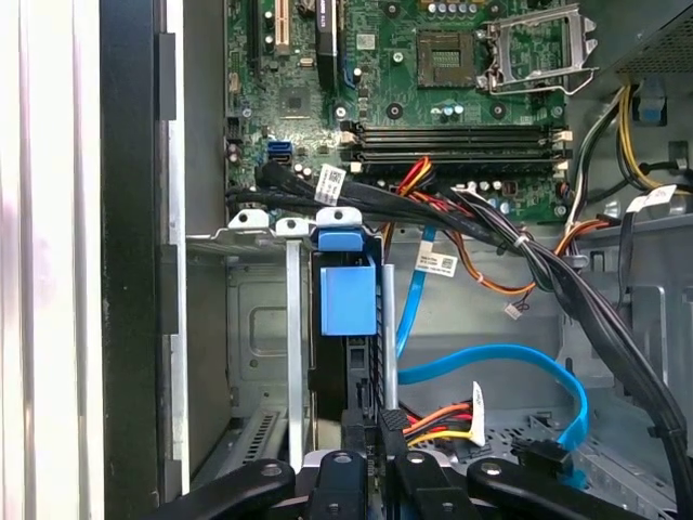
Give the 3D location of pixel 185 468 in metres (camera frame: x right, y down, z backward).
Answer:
(-0.056, 0.072, -0.152)

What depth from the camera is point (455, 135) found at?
0.30 m

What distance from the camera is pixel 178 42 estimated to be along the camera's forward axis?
15.4 cm

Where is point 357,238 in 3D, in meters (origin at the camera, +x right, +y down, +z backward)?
(0.005, -0.010, -0.161)

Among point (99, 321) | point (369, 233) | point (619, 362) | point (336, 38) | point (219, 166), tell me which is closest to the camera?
point (99, 321)

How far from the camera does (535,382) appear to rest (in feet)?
1.05

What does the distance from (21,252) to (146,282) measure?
0.133 feet

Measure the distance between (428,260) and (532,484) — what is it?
0.17 meters

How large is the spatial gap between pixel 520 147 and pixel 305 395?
23.5cm

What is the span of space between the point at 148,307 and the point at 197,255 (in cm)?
9.9

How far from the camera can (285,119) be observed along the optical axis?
0.998ft

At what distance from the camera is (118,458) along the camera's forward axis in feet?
0.47

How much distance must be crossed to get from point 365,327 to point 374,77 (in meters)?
0.21

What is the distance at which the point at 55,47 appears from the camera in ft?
0.47

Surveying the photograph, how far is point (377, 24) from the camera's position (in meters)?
0.31

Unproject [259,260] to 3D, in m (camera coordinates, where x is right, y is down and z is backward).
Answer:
(-0.061, -0.003, -0.314)

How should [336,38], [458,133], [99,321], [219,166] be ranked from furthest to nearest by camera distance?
[458,133] > [219,166] > [336,38] > [99,321]

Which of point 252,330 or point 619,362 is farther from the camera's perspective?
point 252,330

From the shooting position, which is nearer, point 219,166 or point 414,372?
point 414,372

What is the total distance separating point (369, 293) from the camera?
16.5 centimetres

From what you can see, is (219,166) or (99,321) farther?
(219,166)

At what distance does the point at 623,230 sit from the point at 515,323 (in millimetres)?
108

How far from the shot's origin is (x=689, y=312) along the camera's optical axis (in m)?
0.20
